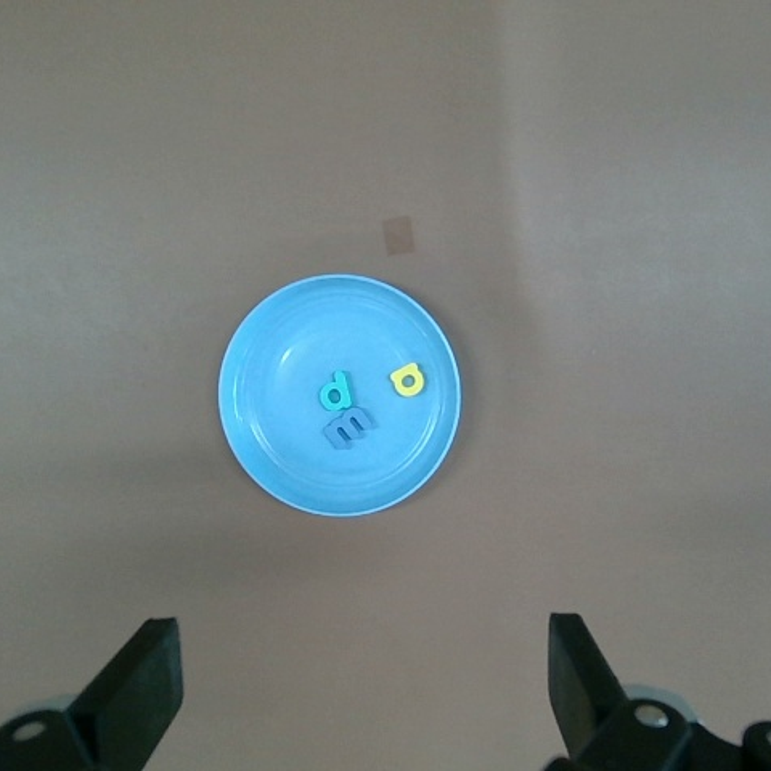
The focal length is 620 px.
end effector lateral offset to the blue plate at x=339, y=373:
Left by 4.6 centimeters
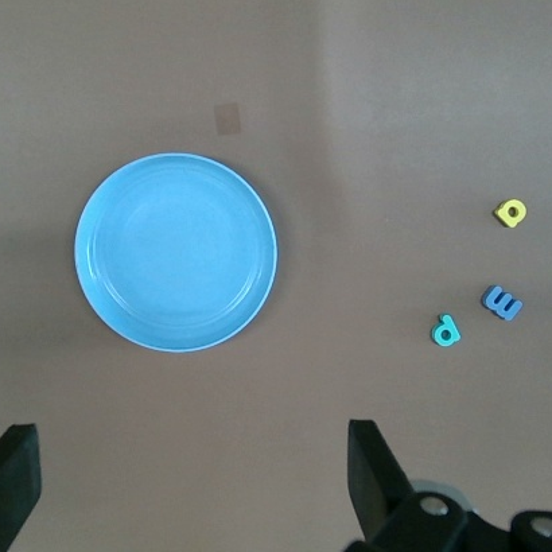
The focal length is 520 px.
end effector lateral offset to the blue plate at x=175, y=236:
Left by 4.4 centimeters
